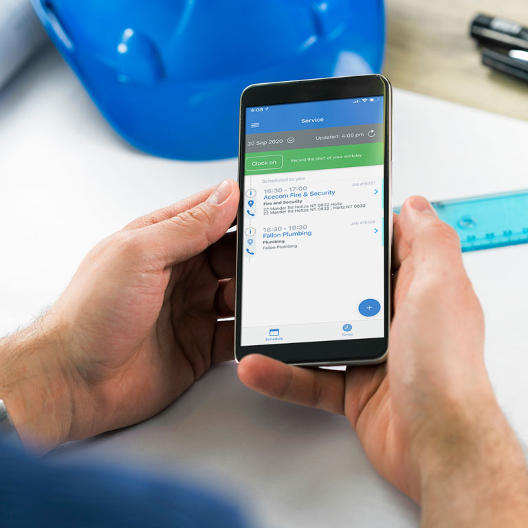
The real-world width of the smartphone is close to 8 centimeters.
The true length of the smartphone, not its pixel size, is 14 centimeters.
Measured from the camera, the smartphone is 48 centimeters away.
